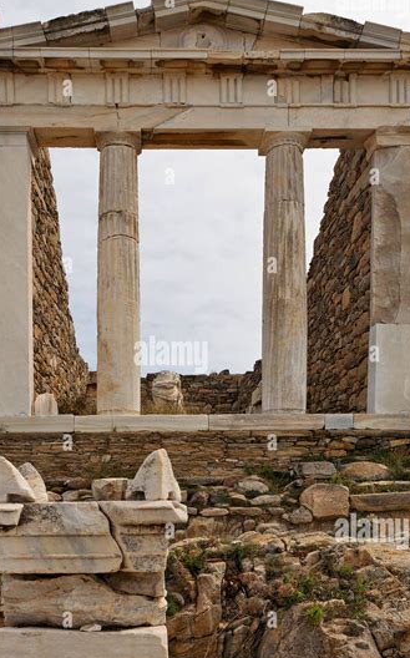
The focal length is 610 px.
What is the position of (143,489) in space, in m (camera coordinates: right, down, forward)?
(-0.36, 0.95, 3.54)

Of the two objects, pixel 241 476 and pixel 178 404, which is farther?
pixel 178 404

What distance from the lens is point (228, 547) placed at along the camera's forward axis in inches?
210

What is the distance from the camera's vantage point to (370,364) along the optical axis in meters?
8.60

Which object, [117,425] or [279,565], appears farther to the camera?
[117,425]

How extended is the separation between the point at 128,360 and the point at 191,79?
13.9 ft

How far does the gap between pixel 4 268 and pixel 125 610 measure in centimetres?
611

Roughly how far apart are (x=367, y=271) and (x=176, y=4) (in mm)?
4651

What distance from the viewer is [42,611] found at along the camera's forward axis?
324 cm

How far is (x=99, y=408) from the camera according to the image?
8.23m

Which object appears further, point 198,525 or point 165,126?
point 165,126

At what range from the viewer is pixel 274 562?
511cm

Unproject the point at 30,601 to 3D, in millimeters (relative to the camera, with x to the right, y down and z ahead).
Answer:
(-979, 1528, 3244)

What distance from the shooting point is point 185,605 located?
4.79 metres

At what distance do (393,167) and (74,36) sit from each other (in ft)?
16.0

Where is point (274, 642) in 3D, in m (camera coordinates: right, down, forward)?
(0.52, 2.33, 4.37)

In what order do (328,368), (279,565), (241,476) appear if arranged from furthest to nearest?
(328,368)
(241,476)
(279,565)

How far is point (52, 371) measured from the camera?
405 inches

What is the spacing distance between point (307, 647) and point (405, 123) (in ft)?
24.9

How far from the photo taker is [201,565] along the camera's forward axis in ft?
16.7

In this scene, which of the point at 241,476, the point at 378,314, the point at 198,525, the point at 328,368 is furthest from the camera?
the point at 328,368

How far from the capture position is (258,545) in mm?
5409

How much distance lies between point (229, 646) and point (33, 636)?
2.01 m
